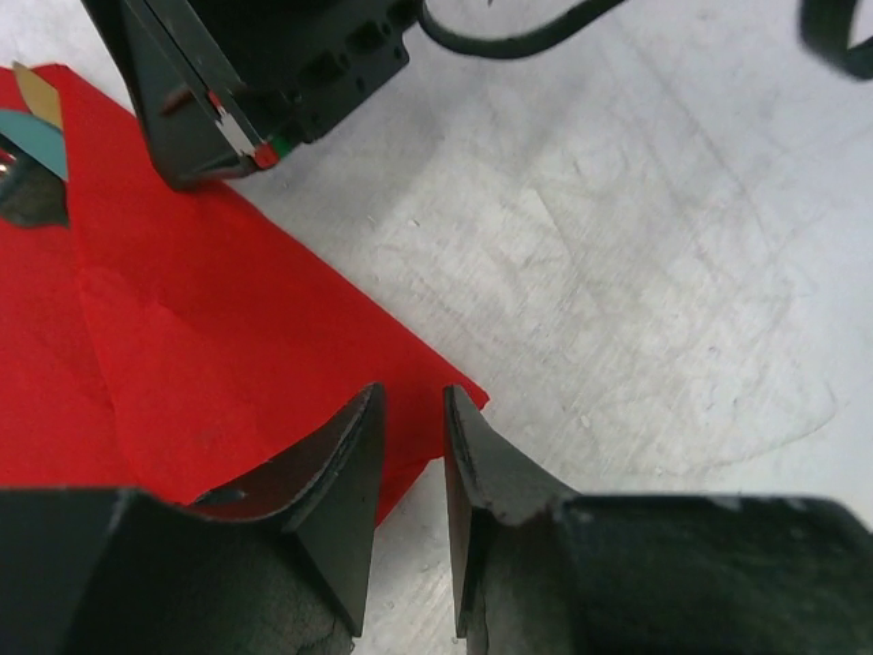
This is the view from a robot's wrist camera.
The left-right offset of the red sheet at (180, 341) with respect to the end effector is 8.3 centimeters to the left.
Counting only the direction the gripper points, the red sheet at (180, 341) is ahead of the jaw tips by 3.2 centimeters.
